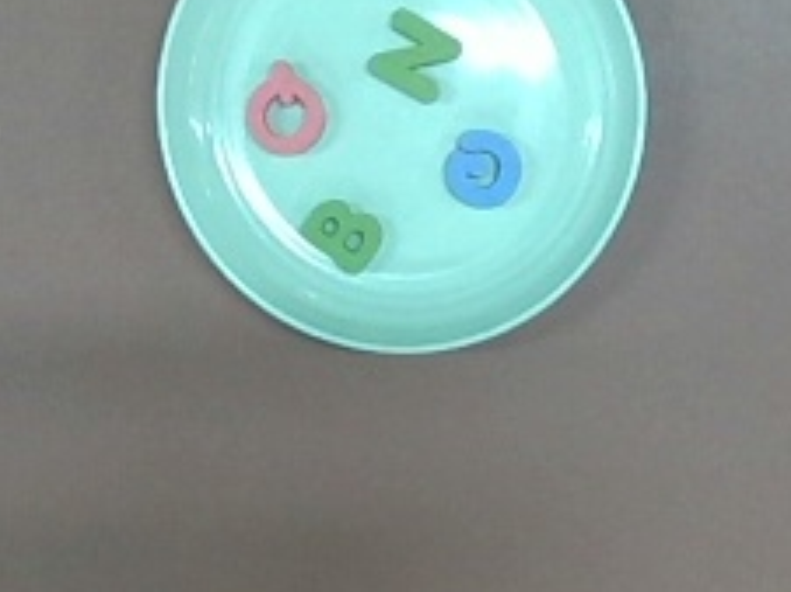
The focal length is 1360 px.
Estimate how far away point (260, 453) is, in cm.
60.0
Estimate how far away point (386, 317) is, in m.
0.573
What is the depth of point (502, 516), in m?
0.602
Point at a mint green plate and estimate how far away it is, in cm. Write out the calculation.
Location: (400, 82)
Endpoints: (159, 105), (645, 105)
Span in the image = 645 − 159 = 486 px
True span ≈ 19.8 cm
Depth = focal length × true span ÷ span in the image = 1360 × 19.8 ÷ 486 = 55.4 cm
